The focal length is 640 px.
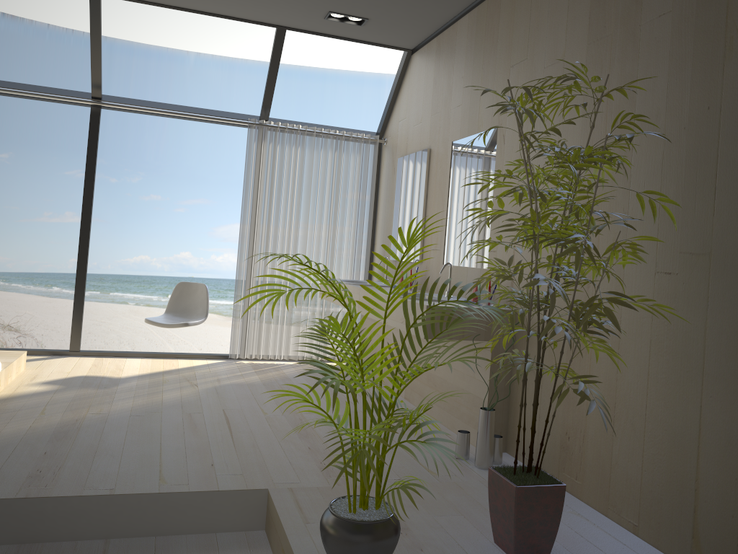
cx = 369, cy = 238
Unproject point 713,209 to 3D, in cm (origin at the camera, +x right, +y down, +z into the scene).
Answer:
(123, -10, 228)

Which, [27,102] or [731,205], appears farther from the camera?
[27,102]

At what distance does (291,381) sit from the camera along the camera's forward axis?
4.88 m

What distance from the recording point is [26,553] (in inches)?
91.9

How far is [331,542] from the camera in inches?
76.5

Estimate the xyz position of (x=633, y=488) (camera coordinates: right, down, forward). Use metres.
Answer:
(1.05, 0.99, 2.54)

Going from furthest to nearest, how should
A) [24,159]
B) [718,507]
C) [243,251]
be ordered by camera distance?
[24,159] → [243,251] → [718,507]

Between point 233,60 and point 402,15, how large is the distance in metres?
11.9

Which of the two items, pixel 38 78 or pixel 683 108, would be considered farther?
pixel 38 78

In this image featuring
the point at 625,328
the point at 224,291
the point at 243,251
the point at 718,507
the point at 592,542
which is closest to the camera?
the point at 718,507

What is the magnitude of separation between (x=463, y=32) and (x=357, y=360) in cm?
316

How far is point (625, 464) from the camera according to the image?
2589 millimetres

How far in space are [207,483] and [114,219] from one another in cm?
1330

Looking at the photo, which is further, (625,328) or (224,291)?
(224,291)

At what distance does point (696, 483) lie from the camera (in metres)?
2.25

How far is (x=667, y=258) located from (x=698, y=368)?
432 millimetres

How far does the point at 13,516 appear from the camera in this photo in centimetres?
239

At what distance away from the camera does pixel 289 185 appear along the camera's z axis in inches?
221

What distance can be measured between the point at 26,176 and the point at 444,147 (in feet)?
40.6

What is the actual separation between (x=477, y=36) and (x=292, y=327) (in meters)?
2.93

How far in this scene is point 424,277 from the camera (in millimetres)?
4755

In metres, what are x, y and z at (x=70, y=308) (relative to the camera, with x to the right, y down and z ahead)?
(-6.77, 1.58, 14.46)

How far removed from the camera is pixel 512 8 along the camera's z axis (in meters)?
3.80
